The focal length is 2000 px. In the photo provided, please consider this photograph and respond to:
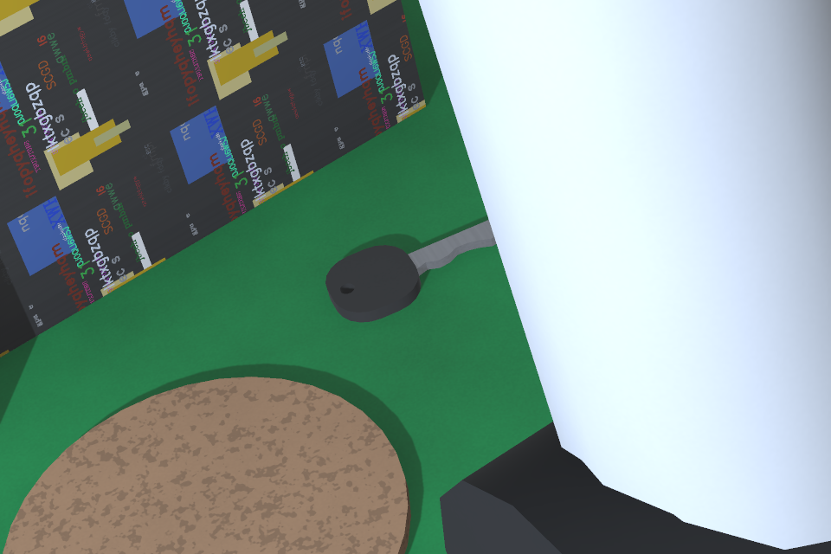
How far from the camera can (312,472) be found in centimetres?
48.7

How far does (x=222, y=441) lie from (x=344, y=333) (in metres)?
0.047

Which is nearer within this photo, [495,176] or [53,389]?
[495,176]

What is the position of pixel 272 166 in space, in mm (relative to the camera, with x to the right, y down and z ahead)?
(-41, -31, 566)

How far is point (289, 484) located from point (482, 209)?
0.354ft

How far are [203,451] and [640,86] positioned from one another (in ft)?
0.950

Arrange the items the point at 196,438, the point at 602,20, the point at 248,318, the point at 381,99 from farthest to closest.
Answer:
1. the point at 381,99
2. the point at 248,318
3. the point at 196,438
4. the point at 602,20

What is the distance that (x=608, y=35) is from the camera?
22.5 cm

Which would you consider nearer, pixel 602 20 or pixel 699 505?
pixel 602 20

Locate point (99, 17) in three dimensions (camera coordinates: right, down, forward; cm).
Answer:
(-8.0, -6.6, 50.8)

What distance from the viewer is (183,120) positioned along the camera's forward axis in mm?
540

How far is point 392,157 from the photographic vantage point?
0.576m

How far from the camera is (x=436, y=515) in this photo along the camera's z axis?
1.559ft

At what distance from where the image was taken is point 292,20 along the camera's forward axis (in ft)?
1.786

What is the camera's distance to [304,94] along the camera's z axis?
560mm

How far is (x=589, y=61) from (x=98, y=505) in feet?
0.964

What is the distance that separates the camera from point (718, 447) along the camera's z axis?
0.850 ft
